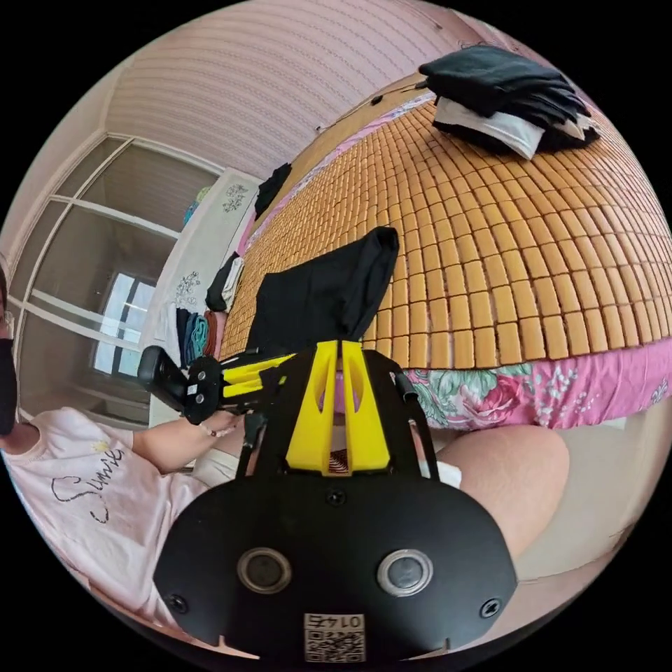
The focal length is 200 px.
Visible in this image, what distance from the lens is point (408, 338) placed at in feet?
0.701

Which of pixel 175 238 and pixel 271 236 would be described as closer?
pixel 271 236

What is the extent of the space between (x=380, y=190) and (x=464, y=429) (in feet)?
1.388

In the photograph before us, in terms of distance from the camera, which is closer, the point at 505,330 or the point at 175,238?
the point at 505,330

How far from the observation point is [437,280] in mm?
201

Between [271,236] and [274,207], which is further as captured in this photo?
[274,207]

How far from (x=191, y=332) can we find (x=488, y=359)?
1.095 m

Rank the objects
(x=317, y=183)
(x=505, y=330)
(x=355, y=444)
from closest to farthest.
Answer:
(x=355, y=444) < (x=505, y=330) < (x=317, y=183)

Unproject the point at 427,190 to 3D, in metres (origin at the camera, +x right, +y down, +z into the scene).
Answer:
(0.140, -0.235, 0.231)

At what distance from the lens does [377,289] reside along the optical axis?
257 mm

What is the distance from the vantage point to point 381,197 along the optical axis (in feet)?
1.010

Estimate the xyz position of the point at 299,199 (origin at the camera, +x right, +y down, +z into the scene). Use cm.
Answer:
(-16.0, -60.6, 69.4)

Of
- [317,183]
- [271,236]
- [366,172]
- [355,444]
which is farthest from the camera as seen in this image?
[271,236]

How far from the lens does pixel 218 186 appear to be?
3.972 ft

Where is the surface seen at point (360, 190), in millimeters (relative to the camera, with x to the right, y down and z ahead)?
(53, -352, 373)

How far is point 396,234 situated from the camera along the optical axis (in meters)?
0.255

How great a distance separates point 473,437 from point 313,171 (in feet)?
3.534

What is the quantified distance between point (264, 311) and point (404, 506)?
0.565 meters

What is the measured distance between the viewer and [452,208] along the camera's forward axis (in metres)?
0.198

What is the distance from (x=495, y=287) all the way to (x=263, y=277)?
687mm

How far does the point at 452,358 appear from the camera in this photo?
0.173m

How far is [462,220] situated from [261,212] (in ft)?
5.002

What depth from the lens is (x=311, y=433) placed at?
66 millimetres
